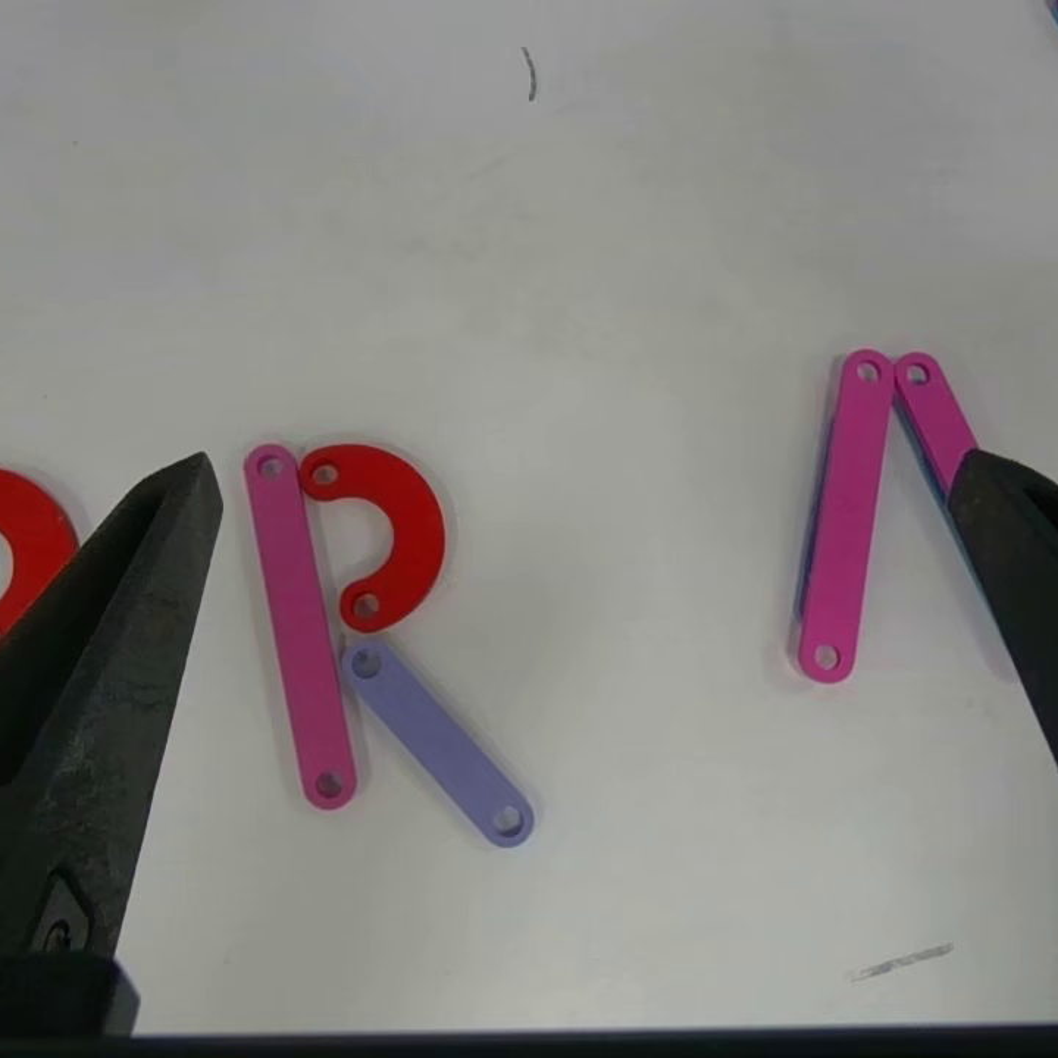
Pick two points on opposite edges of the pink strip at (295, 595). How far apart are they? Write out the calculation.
Actual span: about 13.0 cm
Edges: (268, 446), (334, 808)
Span in the image = sqrt((334 - 268)^2 + (808 - 446)^2) = 368 px
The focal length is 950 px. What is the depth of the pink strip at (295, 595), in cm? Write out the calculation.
Depth = focal length * actual span / span in the image = 950 * 13.0 / 368 = 33.6 cm
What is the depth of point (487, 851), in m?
0.320
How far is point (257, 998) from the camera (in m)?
0.302
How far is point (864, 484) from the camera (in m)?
0.356
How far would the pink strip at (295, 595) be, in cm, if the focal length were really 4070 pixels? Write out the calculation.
Depth = focal length * actual span / span in the image = 4070 * 13.0 / 368 = 143.8 cm
